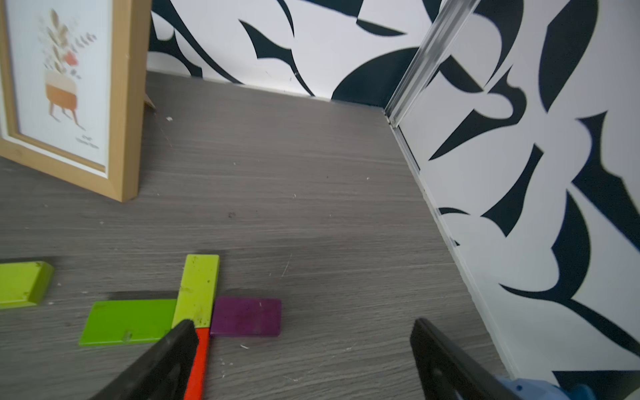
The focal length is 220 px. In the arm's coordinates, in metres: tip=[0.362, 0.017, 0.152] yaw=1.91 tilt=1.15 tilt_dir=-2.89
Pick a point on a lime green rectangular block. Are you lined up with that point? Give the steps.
Lime green rectangular block: at (123, 321)
Going straight down, the gripper lands at: (280, 361)
Error right in the picture ≈ -0.126 m
Error up in the picture ≈ 0.020 m
Picture right, in the arm's axes = (cos(yaw), sin(yaw)) = (cos(1.91), sin(1.91)) = (-0.333, 0.943)
Picture up, in the arm's axes = (-sin(yaw), cos(yaw)) = (-0.943, -0.333)
Move = error right × picture right + error up × picture up = -0.126 × (-0.333, 0.943) + 0.020 × (-0.943, -0.333) = (0.023, -0.125) m
Target = tip + move = (0.362, 0.017) + (0.023, -0.125) = (0.385, -0.108) m
Length of the move = √(0.023² + (-0.125)²) = 0.127 m
Lined up (within 0.02 m)? 0.127 ≥ 0.02, so no
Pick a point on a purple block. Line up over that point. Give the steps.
Purple block: at (243, 317)
Going straight down, the gripper lands at: (280, 361)
Error right in the picture ≈ -0.037 m
Error up in the picture ≈ 0.029 m
Picture right, in the arm's axes = (cos(yaw), sin(yaw)) = (cos(1.91), sin(1.91)) = (-0.333, 0.943)
Picture up, in the arm's axes = (-sin(yaw), cos(yaw)) = (-0.943, -0.333)
Move = error right × picture right + error up × picture up = -0.037 × (-0.333, 0.943) + 0.029 × (-0.943, -0.333) = (-0.015, -0.045) m
Target = tip + move = (0.362, 0.017) + (-0.015, -0.045) = (0.347, -0.028) m
Length of the move = √((-0.015)² + (-0.045)²) = 0.047 m
Lined up already (within 0.02 m)? 0.047 ≥ 0.02, so no
